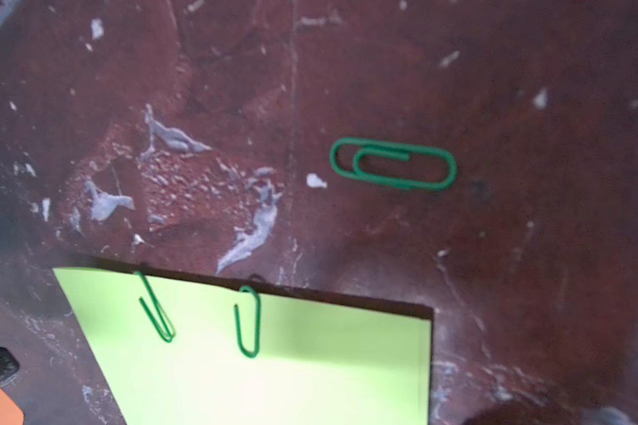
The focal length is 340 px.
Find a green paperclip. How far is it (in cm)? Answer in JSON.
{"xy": [395, 151], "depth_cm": 7.4}
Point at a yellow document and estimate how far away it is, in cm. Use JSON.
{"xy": [329, 397], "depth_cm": 11.0}
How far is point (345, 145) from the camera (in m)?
0.078
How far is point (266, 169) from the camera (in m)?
0.089
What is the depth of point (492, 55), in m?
0.061
